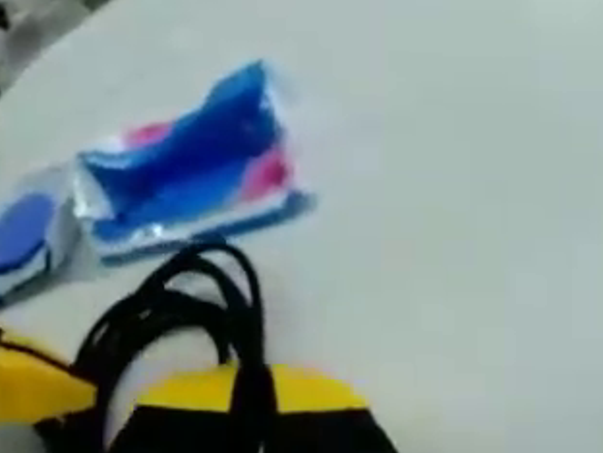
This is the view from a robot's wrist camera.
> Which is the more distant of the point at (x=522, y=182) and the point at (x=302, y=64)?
the point at (x=302, y=64)
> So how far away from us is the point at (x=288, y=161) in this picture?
19.0 cm
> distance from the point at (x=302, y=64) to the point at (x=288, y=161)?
10.1 cm
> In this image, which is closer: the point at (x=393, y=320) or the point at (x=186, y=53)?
the point at (x=393, y=320)
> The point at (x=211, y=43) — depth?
34.8 cm
